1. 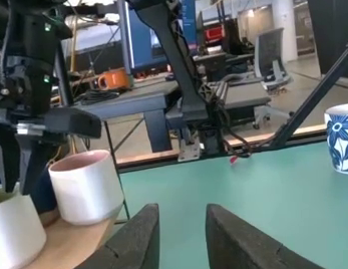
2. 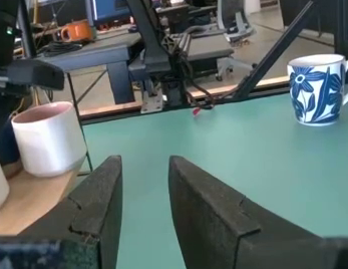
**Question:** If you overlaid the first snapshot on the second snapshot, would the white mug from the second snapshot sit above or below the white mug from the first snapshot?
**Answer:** Above.

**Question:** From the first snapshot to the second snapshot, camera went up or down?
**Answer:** Down.

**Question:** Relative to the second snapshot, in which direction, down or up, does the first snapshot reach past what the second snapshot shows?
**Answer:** Up.

